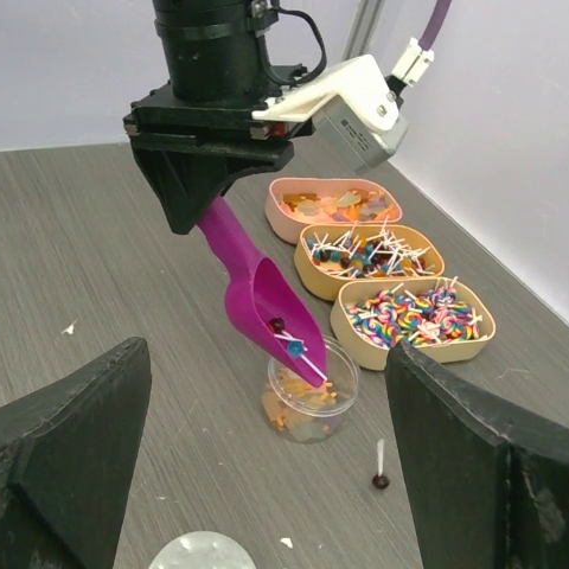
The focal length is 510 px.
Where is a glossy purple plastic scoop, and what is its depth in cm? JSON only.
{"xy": [250, 273], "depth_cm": 36.8}
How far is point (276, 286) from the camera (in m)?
0.41
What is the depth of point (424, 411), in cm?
11.2
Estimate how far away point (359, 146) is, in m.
0.26
